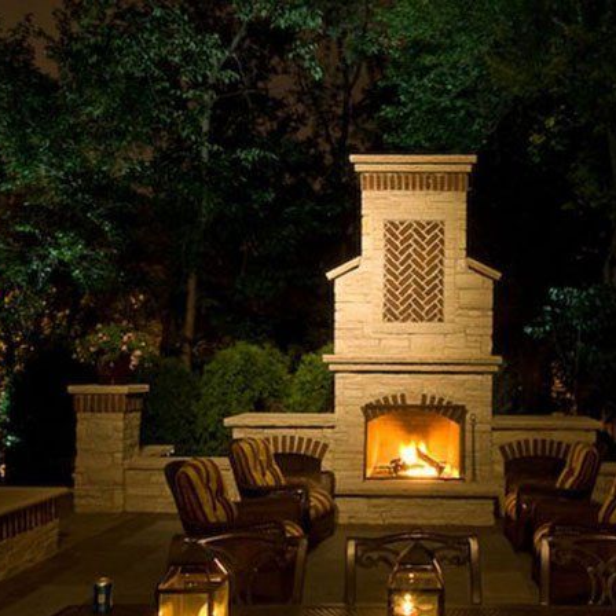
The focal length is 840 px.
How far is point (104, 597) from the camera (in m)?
3.148
